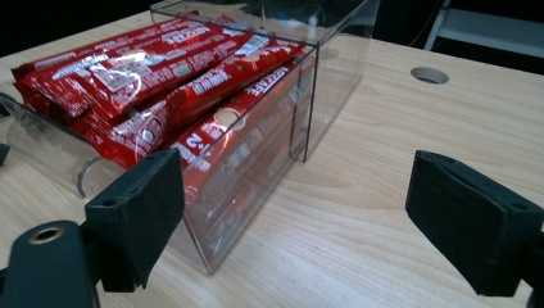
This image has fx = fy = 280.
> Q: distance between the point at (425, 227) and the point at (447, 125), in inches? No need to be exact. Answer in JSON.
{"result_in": 10}
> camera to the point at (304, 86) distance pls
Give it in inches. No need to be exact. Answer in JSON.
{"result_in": 8}
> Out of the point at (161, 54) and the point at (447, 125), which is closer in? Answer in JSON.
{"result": "point at (161, 54)"}
